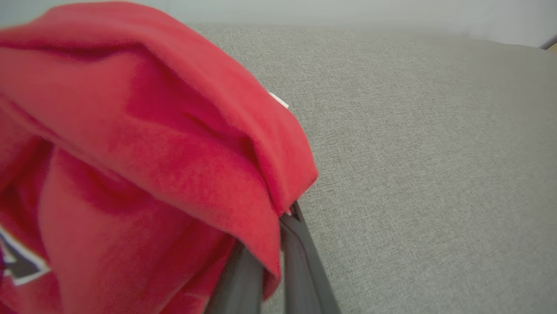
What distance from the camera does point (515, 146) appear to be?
20.9 centimetres

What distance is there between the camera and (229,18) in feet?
1.038

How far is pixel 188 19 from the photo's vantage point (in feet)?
0.998

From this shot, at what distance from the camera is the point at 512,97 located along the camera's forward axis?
9.90 inches

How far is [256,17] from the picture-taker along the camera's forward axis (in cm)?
32.4
